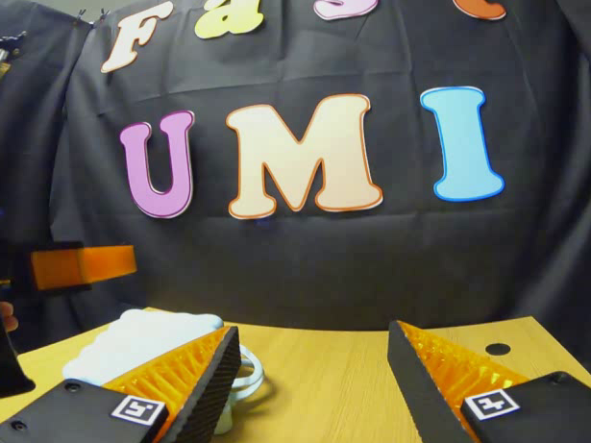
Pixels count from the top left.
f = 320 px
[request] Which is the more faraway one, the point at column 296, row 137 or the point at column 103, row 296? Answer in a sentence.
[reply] The point at column 103, row 296 sits farther back.
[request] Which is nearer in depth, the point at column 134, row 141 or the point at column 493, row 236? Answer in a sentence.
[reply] That's the point at column 493, row 236.
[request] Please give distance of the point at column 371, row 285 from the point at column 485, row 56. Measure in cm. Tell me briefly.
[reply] Looks like 77.5cm.
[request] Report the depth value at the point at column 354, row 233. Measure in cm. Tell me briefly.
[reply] 67.4cm, roughly.
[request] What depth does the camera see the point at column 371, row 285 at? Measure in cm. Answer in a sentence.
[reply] It's about 68.0cm away.
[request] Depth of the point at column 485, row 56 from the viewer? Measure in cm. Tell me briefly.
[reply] About 61.6cm from the camera.
